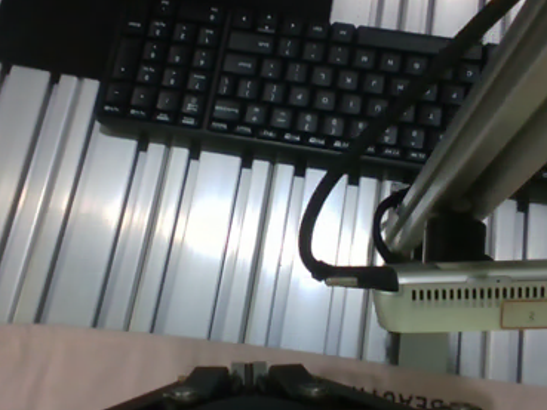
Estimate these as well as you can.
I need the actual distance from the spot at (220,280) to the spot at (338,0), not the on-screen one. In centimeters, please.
24.4

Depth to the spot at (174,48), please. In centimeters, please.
49.7

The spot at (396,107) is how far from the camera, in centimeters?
22.1

